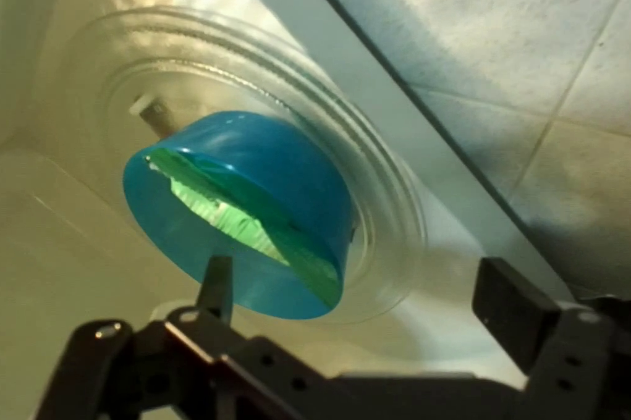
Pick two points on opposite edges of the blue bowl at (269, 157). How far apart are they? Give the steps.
Real span ≈ 9.6 cm
Edges: (148, 147), (345, 261)
Apparent span = √((345 - 148)² + (261 - 147)²) = 228 px
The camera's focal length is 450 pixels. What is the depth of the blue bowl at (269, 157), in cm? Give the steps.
Depth = focal length · real span / apparent span = 450 · 9.6 / 228 = 18.9 cm
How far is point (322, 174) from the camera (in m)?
0.205
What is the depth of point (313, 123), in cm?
21.2
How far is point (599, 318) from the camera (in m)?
0.116
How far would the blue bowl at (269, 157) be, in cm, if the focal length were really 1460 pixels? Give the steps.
Depth = focal length · real span / apparent span = 1460 · 9.6 / 228 = 61.5 cm
